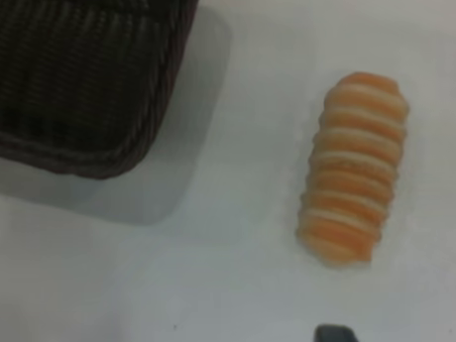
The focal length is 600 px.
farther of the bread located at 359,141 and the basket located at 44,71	The basket.
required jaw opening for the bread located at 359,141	61 millimetres.
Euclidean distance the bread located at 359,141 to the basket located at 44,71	266 millimetres.
